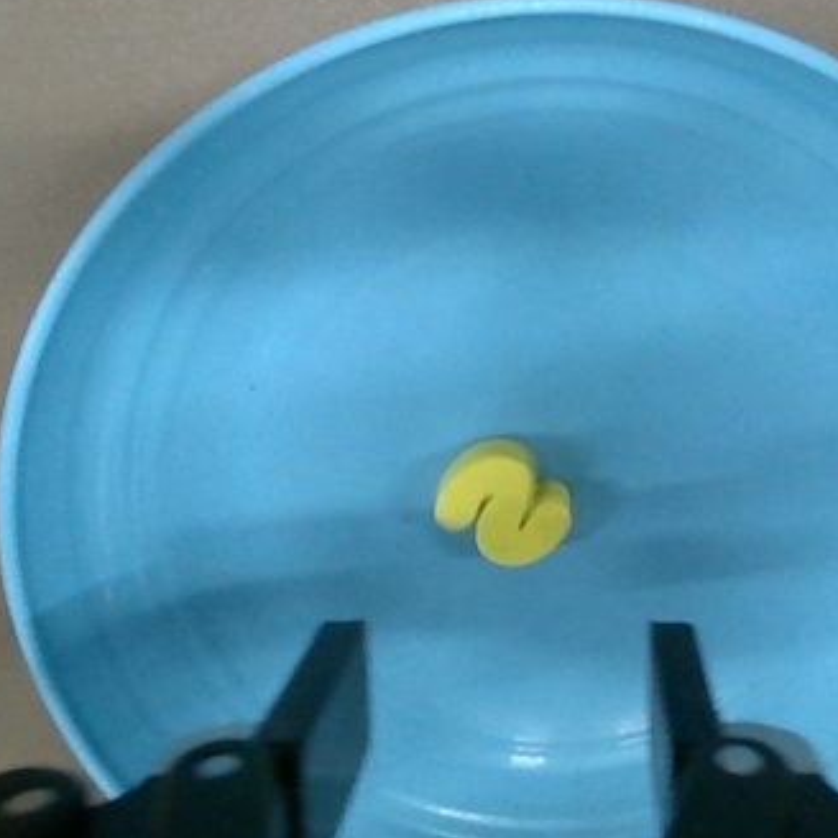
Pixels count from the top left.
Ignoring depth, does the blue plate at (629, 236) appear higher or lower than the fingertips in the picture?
higher
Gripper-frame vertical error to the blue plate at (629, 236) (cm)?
7.2 up
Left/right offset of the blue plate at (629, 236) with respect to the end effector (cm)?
2.2 to the right
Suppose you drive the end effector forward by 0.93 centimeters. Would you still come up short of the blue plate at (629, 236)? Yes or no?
yes
